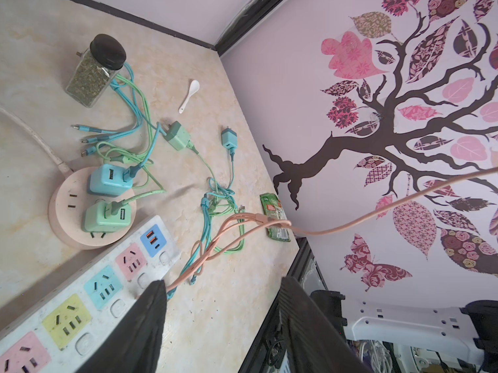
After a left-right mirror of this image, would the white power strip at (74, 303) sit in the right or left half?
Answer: Right.
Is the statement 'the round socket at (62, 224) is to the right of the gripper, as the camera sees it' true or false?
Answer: False.
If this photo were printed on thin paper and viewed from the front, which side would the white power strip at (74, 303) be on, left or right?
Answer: Left.
